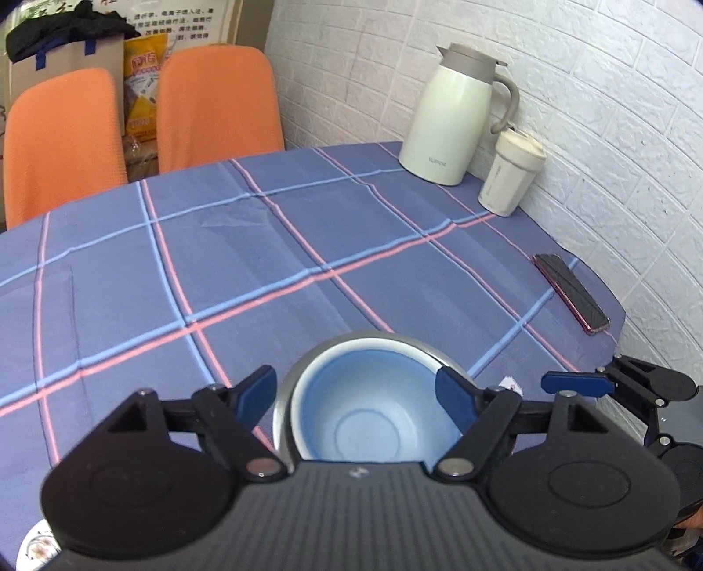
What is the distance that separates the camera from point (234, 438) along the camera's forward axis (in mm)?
68

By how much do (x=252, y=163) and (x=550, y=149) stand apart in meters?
0.513

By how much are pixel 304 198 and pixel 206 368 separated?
26.8 centimetres

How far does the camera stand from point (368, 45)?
679 mm

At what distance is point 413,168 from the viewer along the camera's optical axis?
55.3 centimetres

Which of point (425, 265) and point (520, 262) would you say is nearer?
point (425, 265)

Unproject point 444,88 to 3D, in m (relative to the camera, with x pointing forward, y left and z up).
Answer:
(0.456, -0.136, 0.337)

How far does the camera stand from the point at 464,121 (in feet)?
1.578

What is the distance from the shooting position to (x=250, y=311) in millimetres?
275

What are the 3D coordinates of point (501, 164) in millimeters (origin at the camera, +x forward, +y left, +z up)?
(481, -230, 212)

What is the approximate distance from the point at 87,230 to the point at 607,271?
2.605 ft

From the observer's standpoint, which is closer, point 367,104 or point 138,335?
point 138,335

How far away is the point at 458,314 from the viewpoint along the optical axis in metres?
0.334

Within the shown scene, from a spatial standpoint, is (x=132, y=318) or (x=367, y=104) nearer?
(x=132, y=318)

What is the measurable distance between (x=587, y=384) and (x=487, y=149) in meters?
0.542

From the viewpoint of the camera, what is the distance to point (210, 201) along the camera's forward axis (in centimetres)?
36.9

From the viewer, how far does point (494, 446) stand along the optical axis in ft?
0.215

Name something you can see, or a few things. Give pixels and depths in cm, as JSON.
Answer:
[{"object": "worktop", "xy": [263, 263], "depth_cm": 31.9}, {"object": "nested bowls", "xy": [369, 421], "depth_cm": 20.5}]
